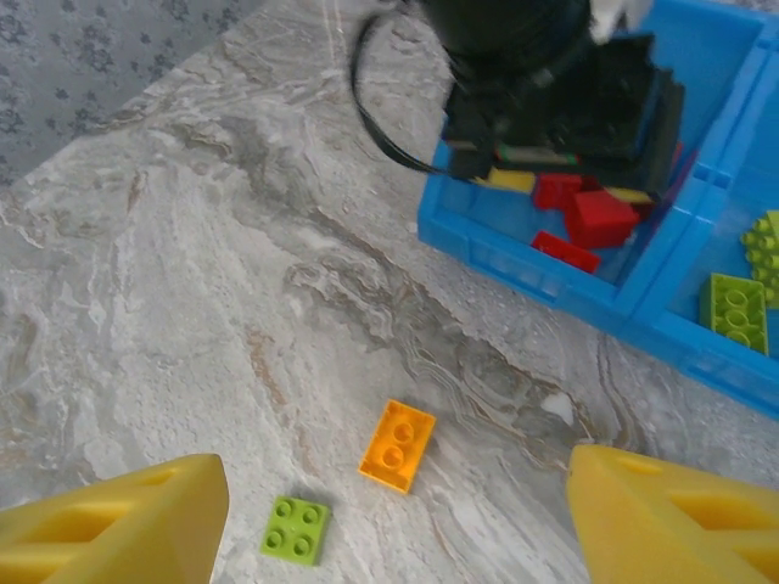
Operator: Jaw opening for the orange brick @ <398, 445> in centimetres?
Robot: 3.2 centimetres
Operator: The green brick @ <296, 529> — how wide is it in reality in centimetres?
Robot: 3.2 centimetres
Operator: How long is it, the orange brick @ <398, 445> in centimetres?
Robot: 4.8 centimetres
